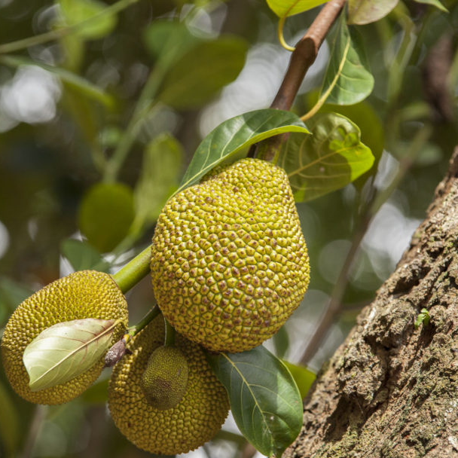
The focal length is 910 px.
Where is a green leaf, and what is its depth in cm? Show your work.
Position in the image: (238, 139)
Edge pixels: (178, 189), (294, 114)
Size in the image = √((294 − 178)² + (189 − 114)²) = 138 px
Real size ≈ 14.4 cm
Depth = focal length × real size ÷ size in the image = 910 × 14.4 ÷ 138 = 95.0 cm
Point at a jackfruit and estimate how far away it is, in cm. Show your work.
Position in the image: (230, 258)
Edge pixels: (212, 350), (250, 159)
Size in the image = √((250 − 212)² + (350 − 159)²) = 195 px
Real size ≈ 18.9 cm
Depth = focal length × real size ÷ size in the image = 910 × 18.9 ÷ 195 = 88.2 cm
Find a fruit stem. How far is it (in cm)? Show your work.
Position in the image: (133, 270)
Edge pixels: (118, 287), (151, 247)
Size in the image = √((151 − 118)² + (287 − 247)²) = 52 px
Real size ≈ 5.4 cm
Depth = focal length × real size ÷ size in the image = 910 × 5.4 ÷ 52 = 94.5 cm
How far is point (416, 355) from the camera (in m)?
0.931
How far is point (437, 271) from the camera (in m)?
0.954
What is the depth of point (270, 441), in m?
0.944
